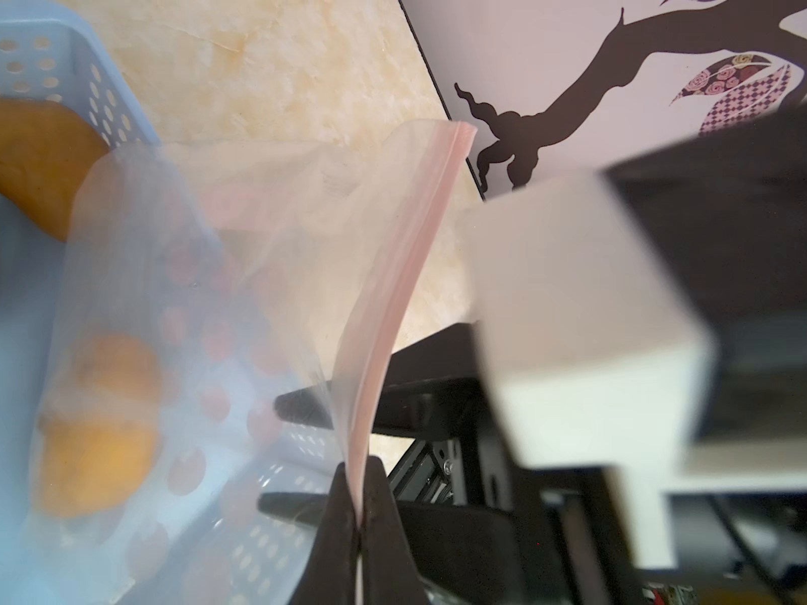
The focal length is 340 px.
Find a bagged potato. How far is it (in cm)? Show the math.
Position in the image: (39, 147)
Edges: (8, 198), (54, 102)
Size in pixels = √((54 - 8)² + (198 - 102)²) = 106 px
Real size ≈ 5.9 cm
Depth = focal length · real size / size in pixels = 340 · 5.9 / 106 = 18.9 cm
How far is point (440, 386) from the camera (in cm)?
11.6
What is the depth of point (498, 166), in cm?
59.2
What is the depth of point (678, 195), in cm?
4.2
